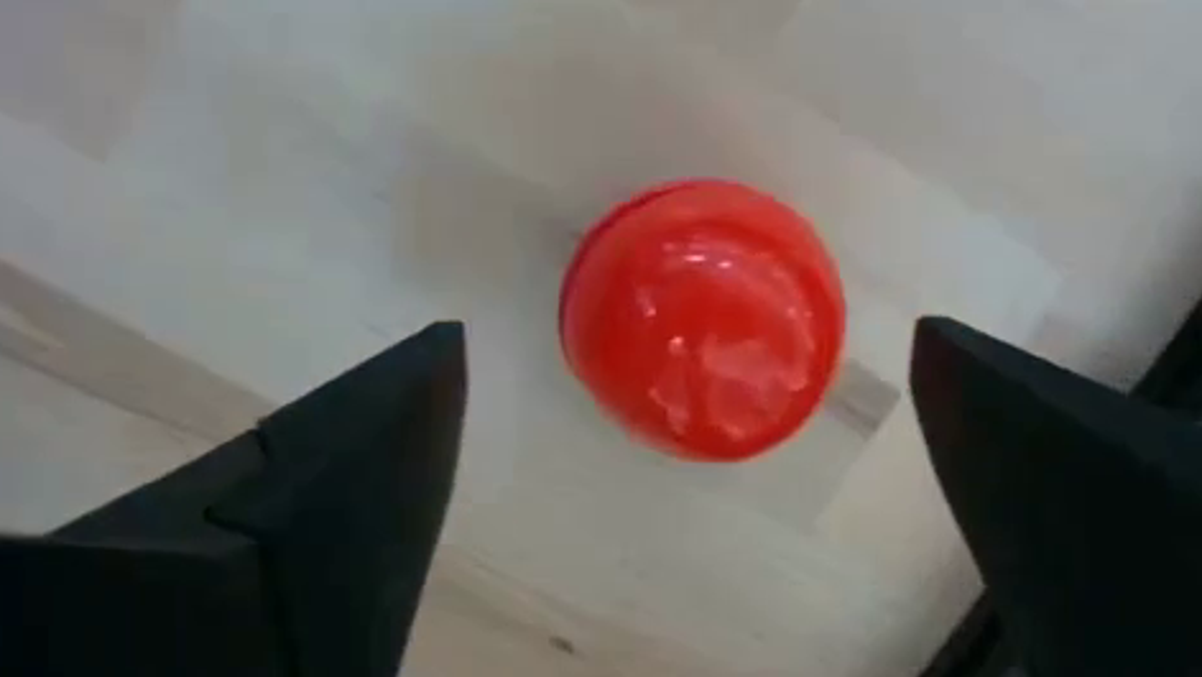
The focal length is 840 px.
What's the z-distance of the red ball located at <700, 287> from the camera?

Approximately 5.8 inches.

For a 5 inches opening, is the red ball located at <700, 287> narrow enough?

Yes.

